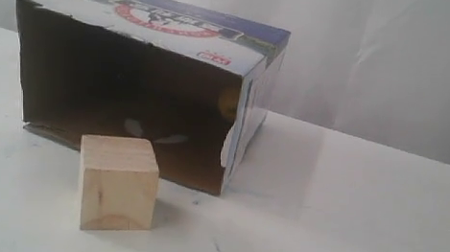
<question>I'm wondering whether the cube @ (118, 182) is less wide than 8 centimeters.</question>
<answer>Yes</answer>
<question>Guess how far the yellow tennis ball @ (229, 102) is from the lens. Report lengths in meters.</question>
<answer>0.429 meters or so.</answer>
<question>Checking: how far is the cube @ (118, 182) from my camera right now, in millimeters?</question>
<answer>Close to 380 millimeters.</answer>
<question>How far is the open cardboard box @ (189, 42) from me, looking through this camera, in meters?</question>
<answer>Estimated at 0.462 meters.</answer>
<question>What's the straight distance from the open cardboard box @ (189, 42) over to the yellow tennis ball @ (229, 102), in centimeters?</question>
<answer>I get 8.1 centimeters.</answer>
